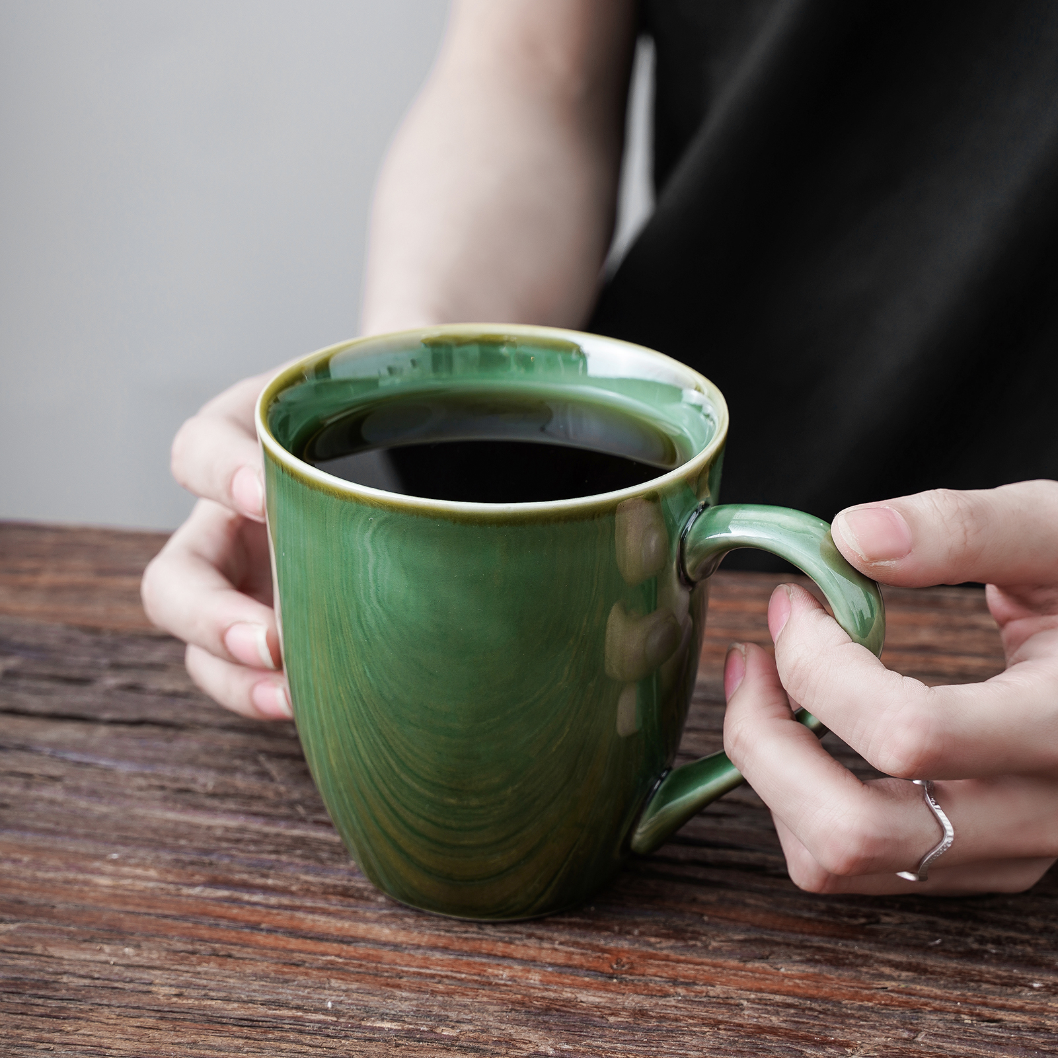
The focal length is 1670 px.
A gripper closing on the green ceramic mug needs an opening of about 4 inches.
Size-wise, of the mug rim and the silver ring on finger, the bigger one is the mug rim.
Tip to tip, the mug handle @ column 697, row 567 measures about 3 inches.
